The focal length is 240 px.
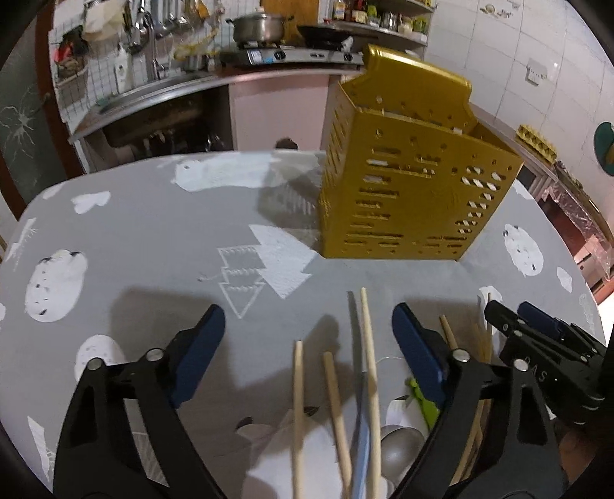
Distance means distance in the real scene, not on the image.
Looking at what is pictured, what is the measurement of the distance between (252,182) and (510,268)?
0.329 metres

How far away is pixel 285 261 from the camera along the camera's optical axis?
0.195 meters

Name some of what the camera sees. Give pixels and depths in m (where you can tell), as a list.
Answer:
- gold perforated utensil holder (415,172): 0.138 m
- gas stove (291,55): 0.791 m
- steel pot (259,27)
- metal spoon (399,449)
- blue-handled utensil (360,429): 0.117 m
- grey printed tablecloth (153,238): 0.194 m

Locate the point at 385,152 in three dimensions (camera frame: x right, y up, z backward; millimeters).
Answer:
(46, 54, -127)

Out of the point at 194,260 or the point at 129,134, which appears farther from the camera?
the point at 129,134

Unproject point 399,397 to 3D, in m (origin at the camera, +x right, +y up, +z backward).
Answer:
(0.065, -0.107, -0.131)

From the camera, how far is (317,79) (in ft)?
3.121

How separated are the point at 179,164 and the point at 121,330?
213 mm

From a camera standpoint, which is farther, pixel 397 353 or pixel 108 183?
pixel 108 183

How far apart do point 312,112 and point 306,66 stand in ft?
0.910

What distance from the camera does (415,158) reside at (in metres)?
0.130

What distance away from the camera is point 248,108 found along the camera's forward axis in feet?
2.788

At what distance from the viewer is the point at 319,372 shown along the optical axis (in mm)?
142

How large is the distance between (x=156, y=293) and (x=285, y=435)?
0.143 metres

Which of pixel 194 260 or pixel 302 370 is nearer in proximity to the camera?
pixel 302 370

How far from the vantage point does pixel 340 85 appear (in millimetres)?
144

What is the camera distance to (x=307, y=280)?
187 mm

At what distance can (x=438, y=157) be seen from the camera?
127mm
